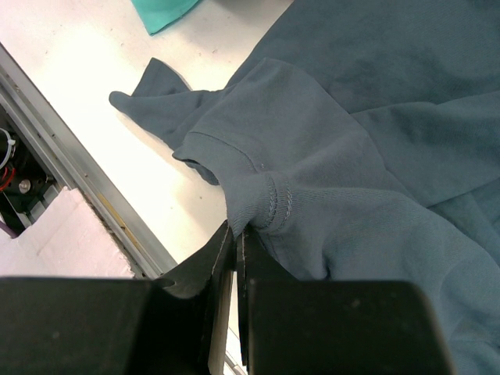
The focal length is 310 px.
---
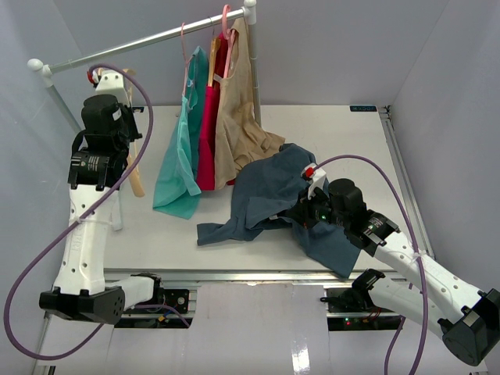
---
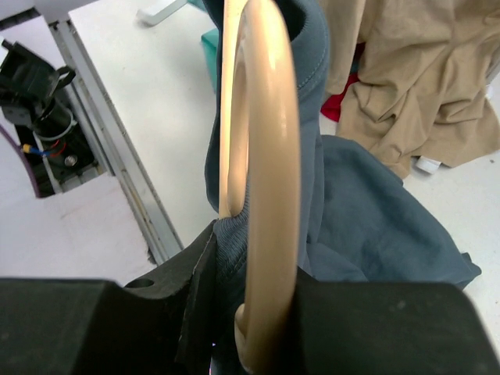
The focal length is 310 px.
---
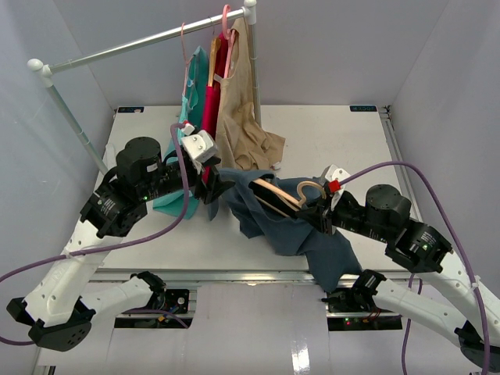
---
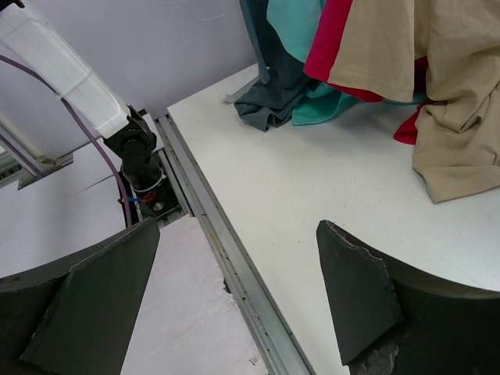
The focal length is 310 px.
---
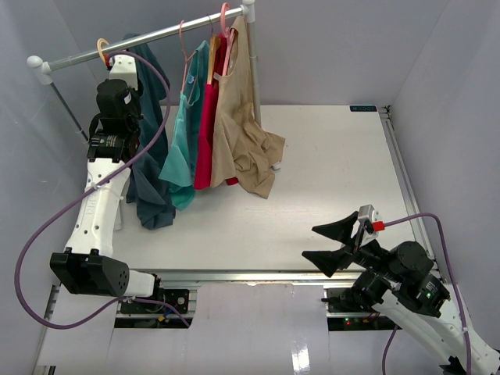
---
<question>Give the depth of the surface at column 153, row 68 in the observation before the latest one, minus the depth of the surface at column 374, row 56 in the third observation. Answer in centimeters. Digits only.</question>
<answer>34.9</answer>
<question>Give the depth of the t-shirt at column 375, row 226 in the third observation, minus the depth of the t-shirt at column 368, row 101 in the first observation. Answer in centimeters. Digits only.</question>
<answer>14.0</answer>
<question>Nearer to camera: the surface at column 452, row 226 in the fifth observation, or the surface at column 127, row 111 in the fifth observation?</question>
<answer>surface at column 452, row 226 in the fifth observation</answer>
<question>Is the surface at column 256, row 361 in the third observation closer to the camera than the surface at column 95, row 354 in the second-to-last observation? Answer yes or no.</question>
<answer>yes</answer>
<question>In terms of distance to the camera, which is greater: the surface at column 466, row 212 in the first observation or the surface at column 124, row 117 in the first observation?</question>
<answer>surface at column 124, row 117 in the first observation</answer>
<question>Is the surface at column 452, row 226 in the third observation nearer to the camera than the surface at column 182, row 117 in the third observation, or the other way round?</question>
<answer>surface at column 452, row 226 in the third observation</answer>
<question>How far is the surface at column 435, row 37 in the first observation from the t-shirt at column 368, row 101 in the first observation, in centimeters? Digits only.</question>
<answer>7.3</answer>
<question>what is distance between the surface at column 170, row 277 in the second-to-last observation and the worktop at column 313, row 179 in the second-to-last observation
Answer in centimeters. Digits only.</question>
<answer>26.8</answer>
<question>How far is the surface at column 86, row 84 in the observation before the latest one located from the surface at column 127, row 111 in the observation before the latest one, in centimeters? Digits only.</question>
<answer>7.1</answer>
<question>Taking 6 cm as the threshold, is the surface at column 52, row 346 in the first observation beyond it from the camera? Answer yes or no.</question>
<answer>no</answer>
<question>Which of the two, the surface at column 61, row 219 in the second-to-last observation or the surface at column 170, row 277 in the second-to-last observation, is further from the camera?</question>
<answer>surface at column 61, row 219 in the second-to-last observation</answer>
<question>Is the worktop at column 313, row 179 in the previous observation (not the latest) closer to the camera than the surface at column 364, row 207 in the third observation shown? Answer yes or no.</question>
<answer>no</answer>
